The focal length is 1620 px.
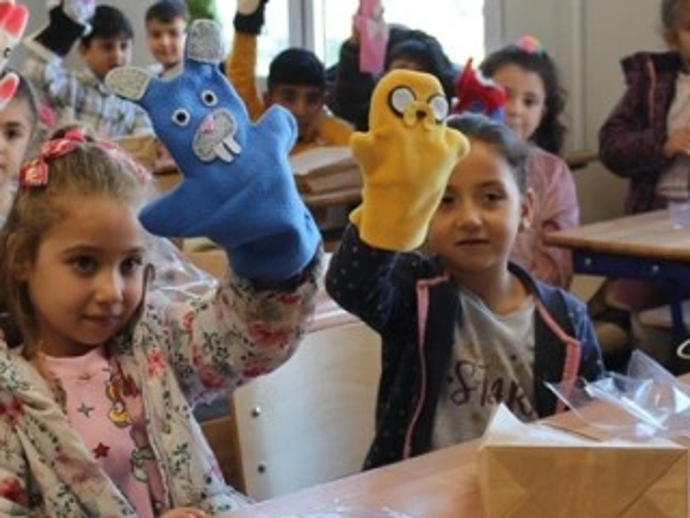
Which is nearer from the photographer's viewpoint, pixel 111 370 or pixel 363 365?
pixel 111 370

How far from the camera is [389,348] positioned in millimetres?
2116

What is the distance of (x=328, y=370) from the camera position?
2.20 meters

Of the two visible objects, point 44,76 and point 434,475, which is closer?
point 434,475

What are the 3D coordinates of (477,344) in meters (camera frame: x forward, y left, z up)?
(2.09, -0.17, -0.11)

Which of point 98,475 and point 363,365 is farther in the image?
point 363,365

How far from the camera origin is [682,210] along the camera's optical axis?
3797 mm

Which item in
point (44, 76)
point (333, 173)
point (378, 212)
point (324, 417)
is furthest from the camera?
point (44, 76)

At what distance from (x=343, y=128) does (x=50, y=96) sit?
972 millimetres

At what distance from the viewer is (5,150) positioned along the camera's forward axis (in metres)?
3.09

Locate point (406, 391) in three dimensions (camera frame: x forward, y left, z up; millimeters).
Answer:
(2095, -78, -170)

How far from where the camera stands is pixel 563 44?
509 cm

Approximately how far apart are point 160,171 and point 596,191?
1.58m

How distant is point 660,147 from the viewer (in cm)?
412

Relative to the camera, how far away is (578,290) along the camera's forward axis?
3693 mm

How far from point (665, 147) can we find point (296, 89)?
985mm

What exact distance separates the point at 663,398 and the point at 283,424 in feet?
1.82

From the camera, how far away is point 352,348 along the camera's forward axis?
2.23 meters

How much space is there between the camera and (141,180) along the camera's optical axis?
1.72 meters

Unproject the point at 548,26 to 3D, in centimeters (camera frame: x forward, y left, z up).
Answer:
(513, -64, 73)

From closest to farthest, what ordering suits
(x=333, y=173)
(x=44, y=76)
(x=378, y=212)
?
(x=378, y=212), (x=333, y=173), (x=44, y=76)

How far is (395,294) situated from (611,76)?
3092mm

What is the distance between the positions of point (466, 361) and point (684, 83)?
229cm
